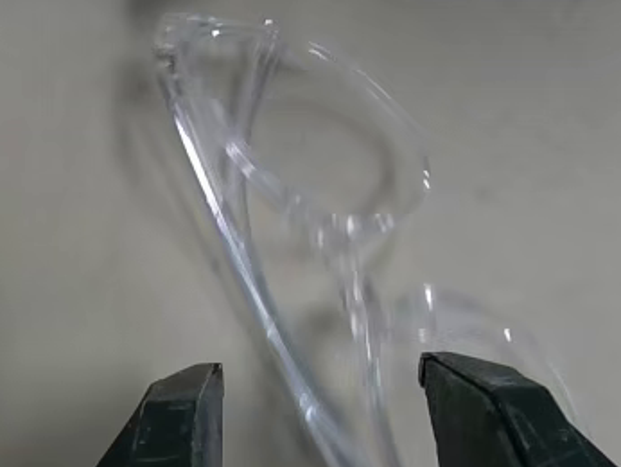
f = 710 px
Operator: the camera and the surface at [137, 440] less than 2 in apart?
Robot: No
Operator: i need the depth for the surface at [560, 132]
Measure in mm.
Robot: About 155 mm
